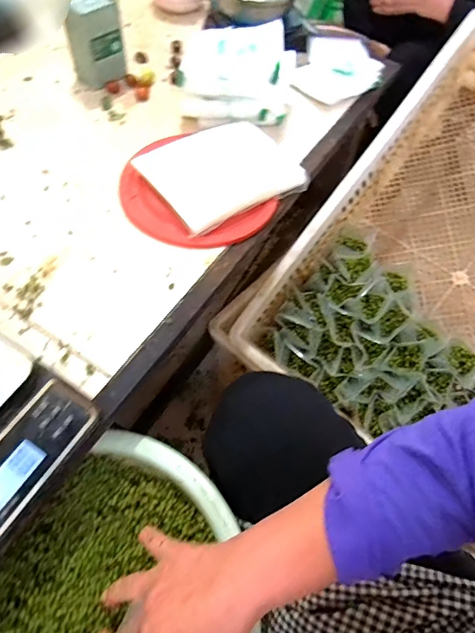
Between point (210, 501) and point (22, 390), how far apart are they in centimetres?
22.5

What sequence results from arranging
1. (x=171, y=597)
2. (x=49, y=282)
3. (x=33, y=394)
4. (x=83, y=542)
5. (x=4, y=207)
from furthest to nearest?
1. (x=4, y=207)
2. (x=49, y=282)
3. (x=83, y=542)
4. (x=33, y=394)
5. (x=171, y=597)

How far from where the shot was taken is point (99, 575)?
0.443 metres

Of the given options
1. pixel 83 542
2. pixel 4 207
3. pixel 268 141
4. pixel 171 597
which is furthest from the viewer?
pixel 268 141

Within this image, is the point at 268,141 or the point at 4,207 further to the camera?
the point at 268,141

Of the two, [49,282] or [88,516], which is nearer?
[88,516]

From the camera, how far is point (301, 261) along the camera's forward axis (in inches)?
27.18

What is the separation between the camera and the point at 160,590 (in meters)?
0.329

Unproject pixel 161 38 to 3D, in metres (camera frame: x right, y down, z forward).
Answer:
(-0.150, -0.550, 0.841)

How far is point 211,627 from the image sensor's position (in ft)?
0.995

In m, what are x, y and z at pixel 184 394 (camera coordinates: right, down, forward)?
(-0.116, 0.170, 0.925)

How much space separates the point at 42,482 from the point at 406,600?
1.160 ft

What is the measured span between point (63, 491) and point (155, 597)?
212 mm

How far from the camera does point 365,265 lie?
2.300ft

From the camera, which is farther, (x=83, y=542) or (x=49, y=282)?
(x=49, y=282)

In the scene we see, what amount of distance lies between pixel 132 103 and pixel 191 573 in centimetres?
70.6

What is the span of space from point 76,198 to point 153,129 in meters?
0.186

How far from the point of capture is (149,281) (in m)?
0.537

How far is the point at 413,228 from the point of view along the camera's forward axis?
30.33 inches

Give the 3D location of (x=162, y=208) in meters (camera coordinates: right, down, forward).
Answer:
(-0.105, -0.151, 0.595)

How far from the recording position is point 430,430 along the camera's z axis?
0.314 meters

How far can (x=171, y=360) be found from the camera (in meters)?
0.967

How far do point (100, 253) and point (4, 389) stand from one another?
0.220 m
